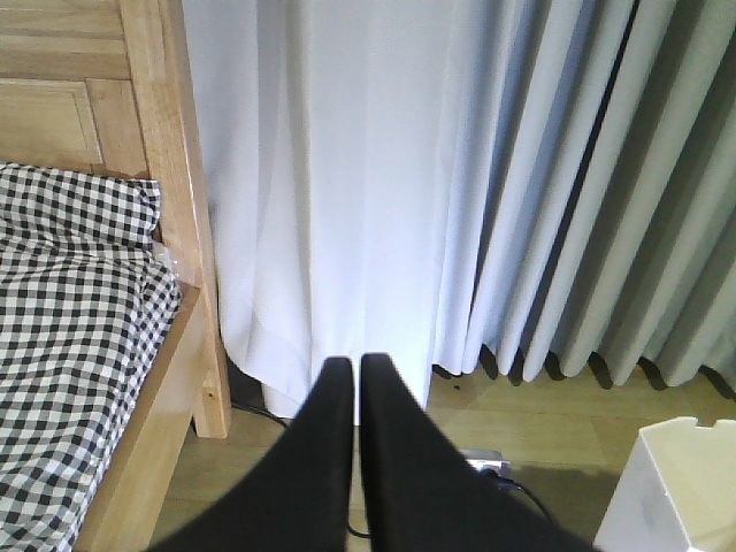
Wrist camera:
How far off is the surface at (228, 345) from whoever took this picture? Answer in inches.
The surface at (228, 345) sits about 41 inches away.
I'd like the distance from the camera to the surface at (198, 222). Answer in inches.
Its depth is about 36 inches.
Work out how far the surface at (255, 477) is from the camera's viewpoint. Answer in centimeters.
7 centimeters.
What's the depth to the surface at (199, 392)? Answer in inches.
Somewhere near 43 inches.
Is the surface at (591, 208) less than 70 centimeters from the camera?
no
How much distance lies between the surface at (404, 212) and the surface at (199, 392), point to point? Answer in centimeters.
They're about 52 centimeters apart.
